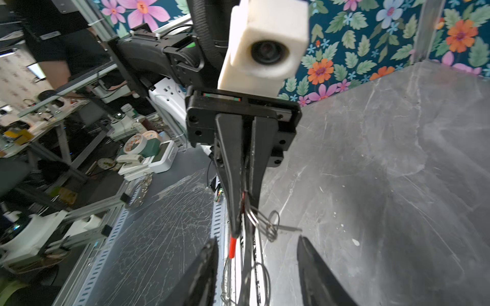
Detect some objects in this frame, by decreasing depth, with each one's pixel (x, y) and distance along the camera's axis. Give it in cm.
1. white tape roll: [136, 143]; 71.9 cm
2. white tape roll: [94, 221]; 61.4 cm

